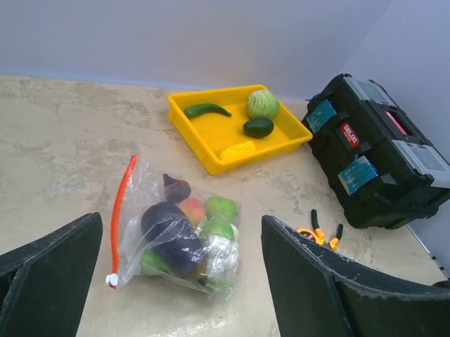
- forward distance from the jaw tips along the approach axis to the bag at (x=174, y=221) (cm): 17.2
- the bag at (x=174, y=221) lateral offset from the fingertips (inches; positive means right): -1.0
